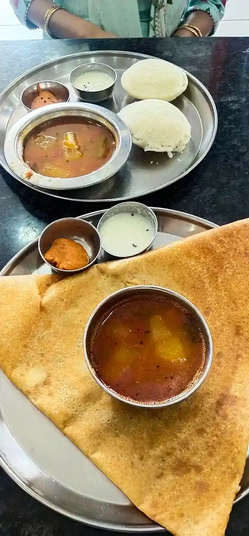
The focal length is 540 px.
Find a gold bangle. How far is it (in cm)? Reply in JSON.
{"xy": [49, 18], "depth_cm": 79.8}
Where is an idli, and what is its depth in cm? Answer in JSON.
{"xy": [157, 126], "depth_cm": 60.6}
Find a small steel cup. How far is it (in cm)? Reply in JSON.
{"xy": [151, 292], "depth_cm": 45.3}
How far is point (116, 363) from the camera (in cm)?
43.0
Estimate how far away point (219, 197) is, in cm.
59.2
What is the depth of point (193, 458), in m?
0.41
